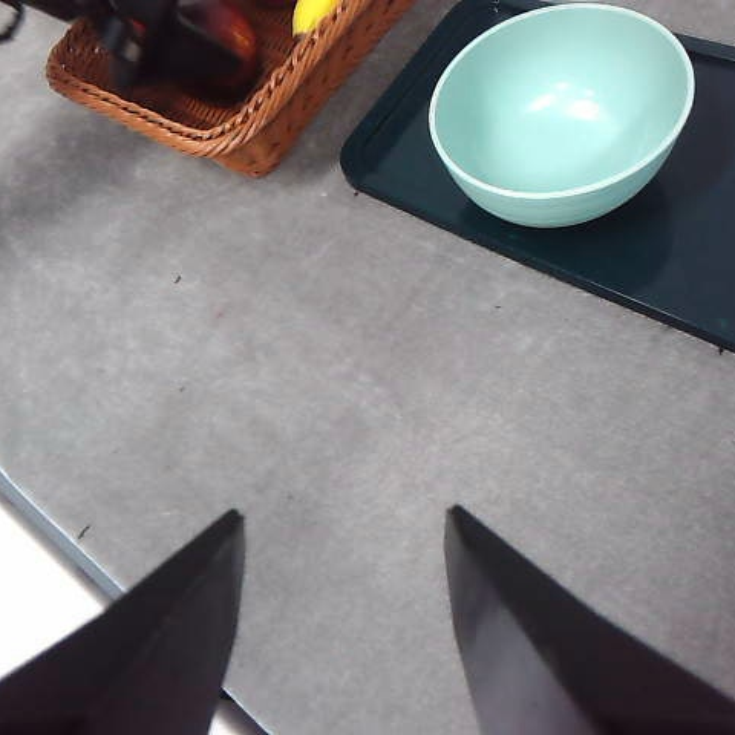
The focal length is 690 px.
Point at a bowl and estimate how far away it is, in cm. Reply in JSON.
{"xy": [559, 111], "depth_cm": 38.6}
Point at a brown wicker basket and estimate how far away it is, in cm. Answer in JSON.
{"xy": [248, 137], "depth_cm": 38.7}
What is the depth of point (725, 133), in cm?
35.9
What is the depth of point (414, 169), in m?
0.409
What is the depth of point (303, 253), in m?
0.409
